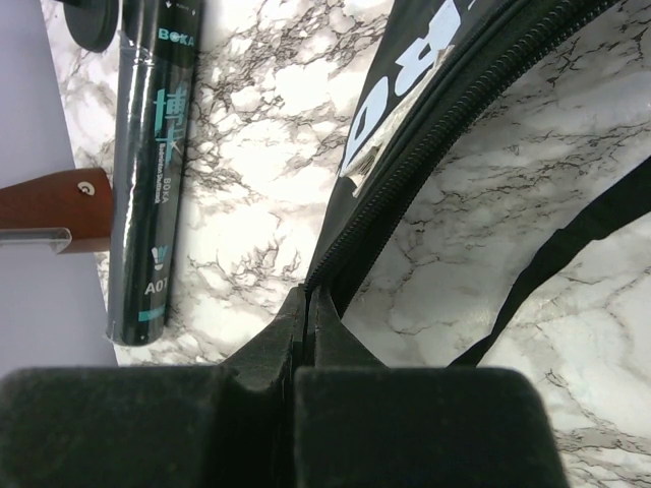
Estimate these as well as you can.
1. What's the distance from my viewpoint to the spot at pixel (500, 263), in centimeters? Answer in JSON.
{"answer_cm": 26.7}
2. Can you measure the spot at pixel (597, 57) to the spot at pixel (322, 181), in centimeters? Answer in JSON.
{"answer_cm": 20.2}
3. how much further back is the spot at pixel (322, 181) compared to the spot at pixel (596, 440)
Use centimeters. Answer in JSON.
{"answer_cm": 8.8}
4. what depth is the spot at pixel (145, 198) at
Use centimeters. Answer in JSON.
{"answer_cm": 41.5}
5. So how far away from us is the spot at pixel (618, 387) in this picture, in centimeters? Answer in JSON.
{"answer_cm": 23.9}
